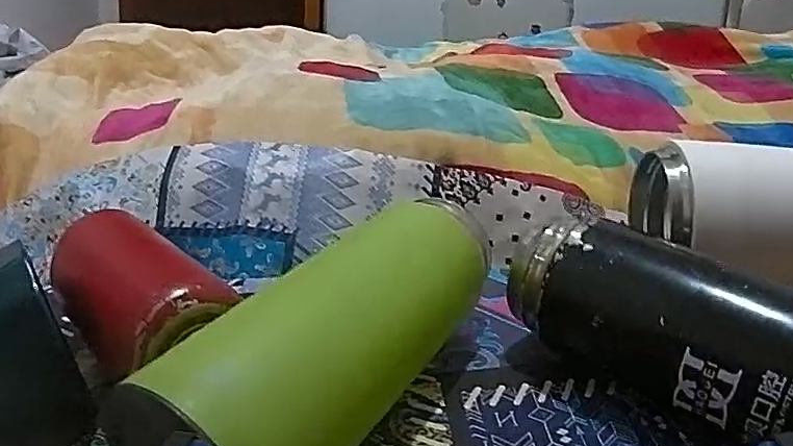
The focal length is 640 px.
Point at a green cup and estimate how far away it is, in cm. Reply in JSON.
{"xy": [316, 345], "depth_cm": 19.2}
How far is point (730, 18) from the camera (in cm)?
186.4
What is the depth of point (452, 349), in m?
0.29
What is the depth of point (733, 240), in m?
0.29
